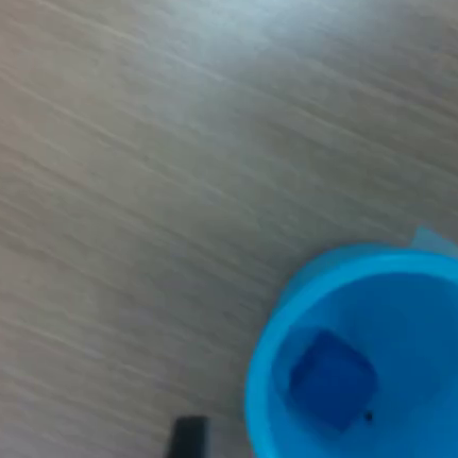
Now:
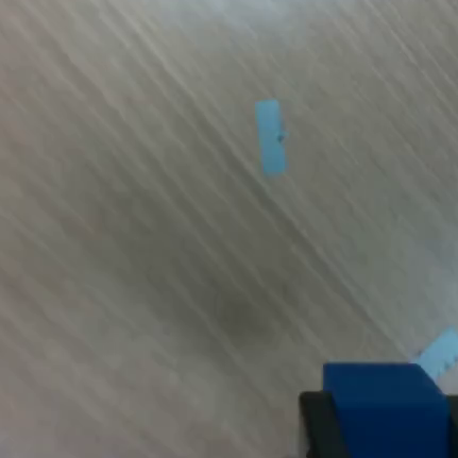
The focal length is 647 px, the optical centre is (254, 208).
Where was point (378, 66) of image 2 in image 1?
out of view
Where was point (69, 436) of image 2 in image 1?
out of view
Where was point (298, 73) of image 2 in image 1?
out of view
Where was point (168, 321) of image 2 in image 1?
out of view
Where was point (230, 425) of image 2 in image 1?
out of view
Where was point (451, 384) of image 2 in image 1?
out of view
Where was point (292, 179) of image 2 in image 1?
out of view
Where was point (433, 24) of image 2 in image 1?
out of view
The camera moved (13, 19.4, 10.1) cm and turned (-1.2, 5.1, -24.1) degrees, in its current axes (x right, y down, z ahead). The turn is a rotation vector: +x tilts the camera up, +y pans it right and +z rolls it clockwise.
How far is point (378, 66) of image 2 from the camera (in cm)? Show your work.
In image 1: out of view, so can't triangulate
Estimated depth ~ 20.4 cm
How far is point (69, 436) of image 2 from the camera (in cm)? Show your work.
In image 1: out of view, so can't triangulate
Estimated depth ~ 22.1 cm
